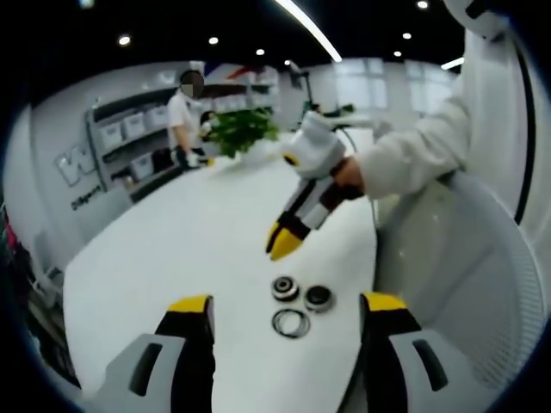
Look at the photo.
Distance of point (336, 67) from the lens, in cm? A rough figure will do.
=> 368cm
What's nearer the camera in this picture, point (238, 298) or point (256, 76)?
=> Point (238, 298)
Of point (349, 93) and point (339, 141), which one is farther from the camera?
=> Point (349, 93)
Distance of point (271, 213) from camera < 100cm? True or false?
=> True
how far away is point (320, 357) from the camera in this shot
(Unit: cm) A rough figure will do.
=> 17cm
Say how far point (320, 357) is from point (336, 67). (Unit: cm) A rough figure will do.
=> 557cm
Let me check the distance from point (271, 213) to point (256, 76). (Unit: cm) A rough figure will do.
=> 404cm
